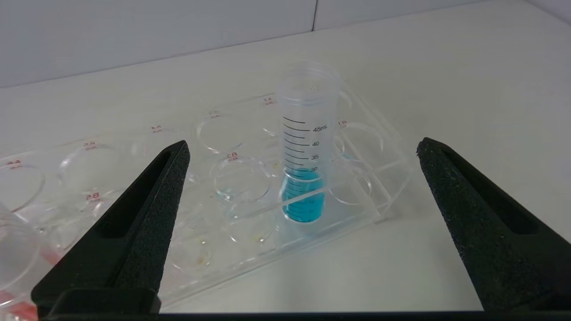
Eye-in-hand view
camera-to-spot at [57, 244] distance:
20.4 cm
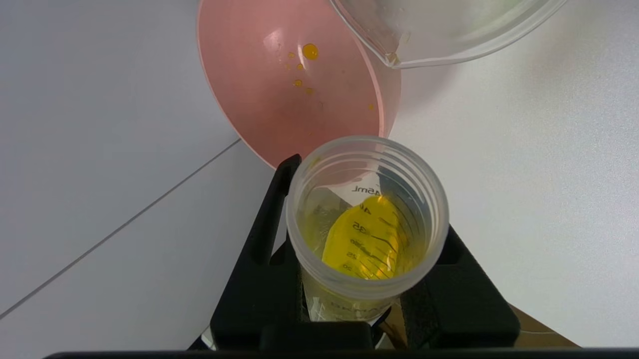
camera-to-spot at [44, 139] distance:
23.2 cm
